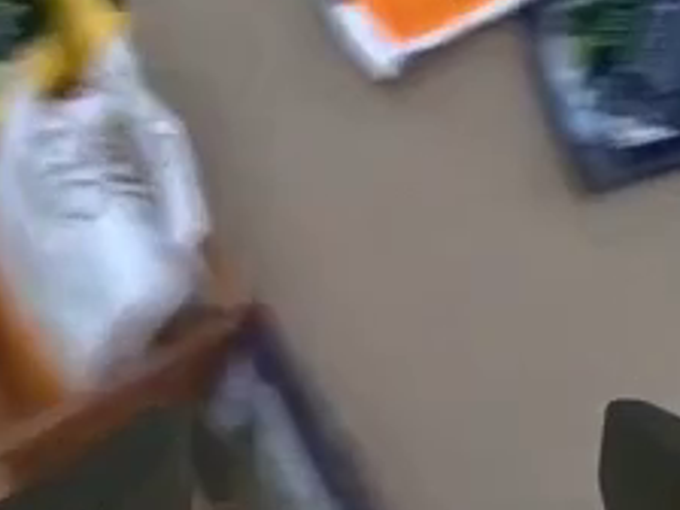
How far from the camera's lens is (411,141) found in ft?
0.986

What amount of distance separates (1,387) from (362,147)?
0.413 feet

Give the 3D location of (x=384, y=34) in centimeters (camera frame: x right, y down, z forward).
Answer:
(1.3, -6.8, 30.5)

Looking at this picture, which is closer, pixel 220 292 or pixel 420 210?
pixel 220 292

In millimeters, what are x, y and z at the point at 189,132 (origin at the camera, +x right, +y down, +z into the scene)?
(-47, -38, 308)

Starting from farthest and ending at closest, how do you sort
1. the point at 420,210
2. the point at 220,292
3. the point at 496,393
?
the point at 420,210, the point at 496,393, the point at 220,292

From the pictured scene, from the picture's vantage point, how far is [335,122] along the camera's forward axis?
30.5 cm

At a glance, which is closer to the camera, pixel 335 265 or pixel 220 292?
pixel 220 292

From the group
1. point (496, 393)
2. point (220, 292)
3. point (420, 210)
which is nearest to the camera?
point (220, 292)

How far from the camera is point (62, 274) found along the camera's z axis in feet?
0.773

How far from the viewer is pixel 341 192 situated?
296 millimetres

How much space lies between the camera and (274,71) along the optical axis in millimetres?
313

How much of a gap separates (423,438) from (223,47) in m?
0.141

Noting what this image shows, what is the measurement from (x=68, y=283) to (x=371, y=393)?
3.52 inches

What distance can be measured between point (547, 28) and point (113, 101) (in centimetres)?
14.2

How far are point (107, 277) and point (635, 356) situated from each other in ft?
0.474

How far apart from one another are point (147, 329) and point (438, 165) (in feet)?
0.368

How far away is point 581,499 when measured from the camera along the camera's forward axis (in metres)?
0.259

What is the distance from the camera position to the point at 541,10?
0.310m

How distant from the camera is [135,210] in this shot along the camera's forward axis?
0.224 metres

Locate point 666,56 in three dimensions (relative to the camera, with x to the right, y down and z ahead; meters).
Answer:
(0.097, -0.059, 0.296)

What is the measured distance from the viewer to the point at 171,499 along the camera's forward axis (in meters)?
0.089
